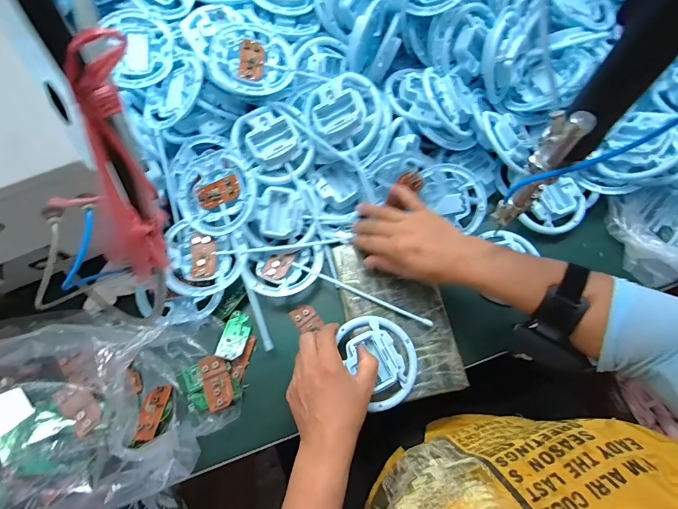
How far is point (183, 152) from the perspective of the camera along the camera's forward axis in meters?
0.475

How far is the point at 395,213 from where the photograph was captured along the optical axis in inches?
17.26

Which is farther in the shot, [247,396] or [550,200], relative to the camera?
[550,200]

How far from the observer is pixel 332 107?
44.9 centimetres

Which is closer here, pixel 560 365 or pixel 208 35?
pixel 560 365

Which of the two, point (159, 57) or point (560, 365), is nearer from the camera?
point (560, 365)

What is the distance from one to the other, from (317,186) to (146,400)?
334 millimetres

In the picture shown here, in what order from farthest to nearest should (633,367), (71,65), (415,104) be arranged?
(415,104) → (633,367) → (71,65)

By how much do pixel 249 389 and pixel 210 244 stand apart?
0.186 metres

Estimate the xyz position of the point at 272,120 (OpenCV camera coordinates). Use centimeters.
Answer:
(-8.3, -16.8, 44.7)

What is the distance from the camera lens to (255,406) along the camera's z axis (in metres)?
0.430

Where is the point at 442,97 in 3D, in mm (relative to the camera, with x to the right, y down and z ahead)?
(135, -205, 465)

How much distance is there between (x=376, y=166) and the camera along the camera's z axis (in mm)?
458

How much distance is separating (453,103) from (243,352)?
0.415 metres

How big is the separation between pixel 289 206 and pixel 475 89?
0.997 feet

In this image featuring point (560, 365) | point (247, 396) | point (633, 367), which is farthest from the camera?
point (247, 396)

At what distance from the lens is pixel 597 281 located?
0.348m

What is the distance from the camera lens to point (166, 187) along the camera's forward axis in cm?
46.7

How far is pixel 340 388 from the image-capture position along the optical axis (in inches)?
13.91

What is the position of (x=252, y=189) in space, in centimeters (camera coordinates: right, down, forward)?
(-10.7, -7.9, 43.7)

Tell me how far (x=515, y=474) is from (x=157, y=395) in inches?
14.85

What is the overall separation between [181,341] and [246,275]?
0.378 ft

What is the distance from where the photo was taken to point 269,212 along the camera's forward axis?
1.494 feet
